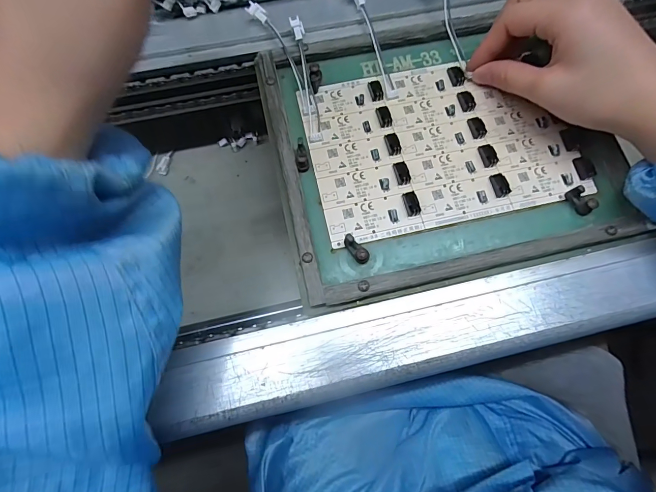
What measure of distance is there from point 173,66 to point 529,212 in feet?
0.946

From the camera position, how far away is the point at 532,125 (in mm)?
269

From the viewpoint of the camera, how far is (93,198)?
0.140 m

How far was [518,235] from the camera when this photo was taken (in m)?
0.248

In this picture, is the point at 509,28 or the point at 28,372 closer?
the point at 28,372

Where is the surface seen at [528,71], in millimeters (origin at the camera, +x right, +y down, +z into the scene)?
(133, -116, 235)

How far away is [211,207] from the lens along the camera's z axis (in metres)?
0.363

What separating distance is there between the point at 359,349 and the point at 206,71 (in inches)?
9.60

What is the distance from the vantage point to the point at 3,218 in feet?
0.408

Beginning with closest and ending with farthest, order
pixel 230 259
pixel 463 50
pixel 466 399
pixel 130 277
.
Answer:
1. pixel 130 277
2. pixel 463 50
3. pixel 230 259
4. pixel 466 399

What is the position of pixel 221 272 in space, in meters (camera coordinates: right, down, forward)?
(-0.103, 0.025, 0.350)

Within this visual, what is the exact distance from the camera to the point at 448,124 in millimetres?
269

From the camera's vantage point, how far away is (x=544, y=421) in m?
0.413

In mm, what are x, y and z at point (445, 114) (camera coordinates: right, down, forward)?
(90, -101, 272)

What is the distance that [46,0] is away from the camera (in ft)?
0.408

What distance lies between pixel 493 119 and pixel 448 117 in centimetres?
3.4

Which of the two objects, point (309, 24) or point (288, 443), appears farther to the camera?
point (288, 443)

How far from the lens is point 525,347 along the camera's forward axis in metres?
0.220

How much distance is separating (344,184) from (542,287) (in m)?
0.147

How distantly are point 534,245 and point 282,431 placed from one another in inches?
12.38

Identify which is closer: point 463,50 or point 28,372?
point 28,372

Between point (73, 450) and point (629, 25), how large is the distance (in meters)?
0.369

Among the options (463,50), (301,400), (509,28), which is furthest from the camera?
(463,50)
